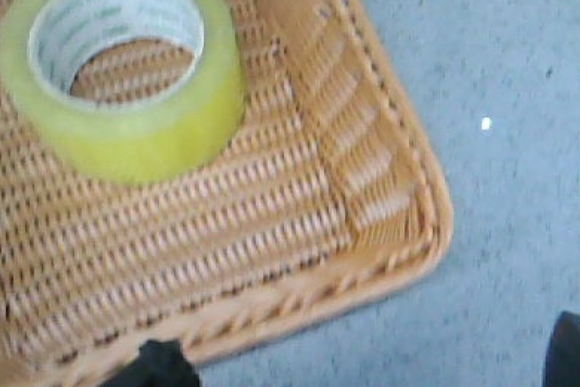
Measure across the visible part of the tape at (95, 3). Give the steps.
True size ≈ 10.6 cm
Edge pixels: (6, 92), (235, 46)
Size in the image = sqrt((235 - 6)^2 + (92 - 46)^2) = 234 px
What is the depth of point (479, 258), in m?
0.385
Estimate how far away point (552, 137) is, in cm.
41.6
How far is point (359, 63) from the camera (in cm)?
35.6
